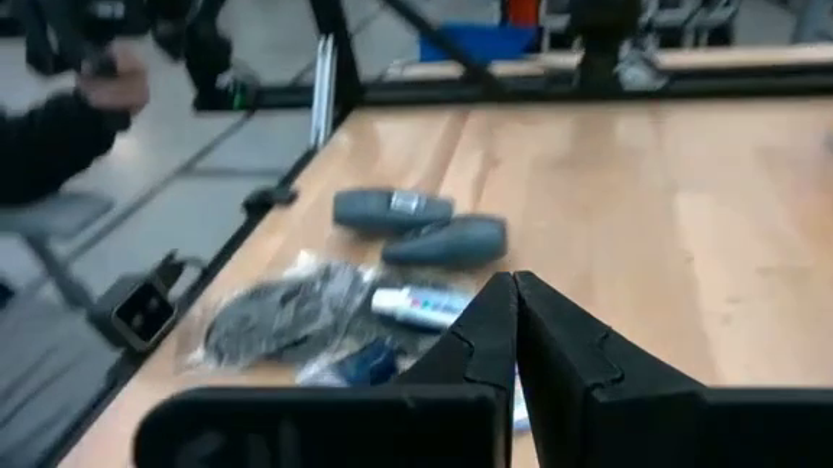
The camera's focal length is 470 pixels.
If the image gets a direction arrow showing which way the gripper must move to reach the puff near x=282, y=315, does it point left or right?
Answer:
Left.
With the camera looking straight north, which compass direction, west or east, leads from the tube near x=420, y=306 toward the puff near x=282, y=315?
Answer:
West.
